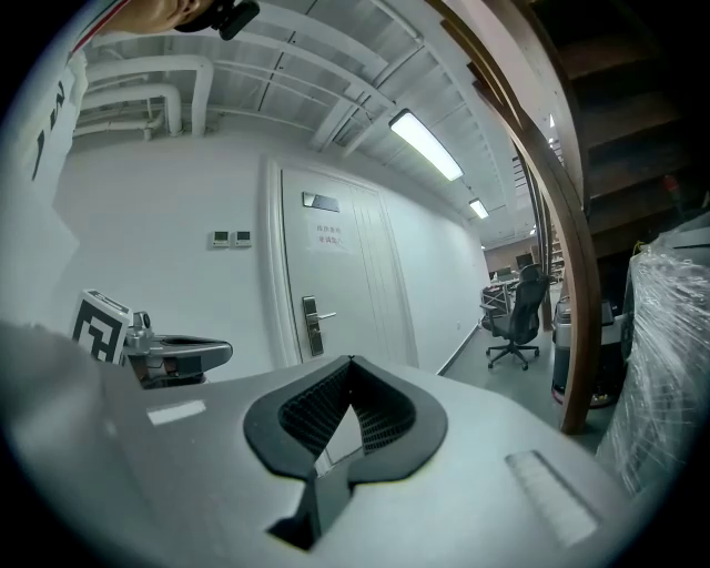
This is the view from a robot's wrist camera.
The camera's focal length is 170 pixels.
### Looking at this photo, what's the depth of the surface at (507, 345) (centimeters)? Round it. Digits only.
145

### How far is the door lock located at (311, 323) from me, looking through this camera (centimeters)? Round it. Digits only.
87

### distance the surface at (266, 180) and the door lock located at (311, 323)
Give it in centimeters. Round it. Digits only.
88

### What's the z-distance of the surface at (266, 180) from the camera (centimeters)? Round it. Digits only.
85

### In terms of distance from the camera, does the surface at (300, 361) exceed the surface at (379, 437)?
Yep.

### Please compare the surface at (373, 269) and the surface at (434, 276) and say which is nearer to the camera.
surface at (373, 269)

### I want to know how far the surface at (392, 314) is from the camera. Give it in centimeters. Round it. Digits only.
126

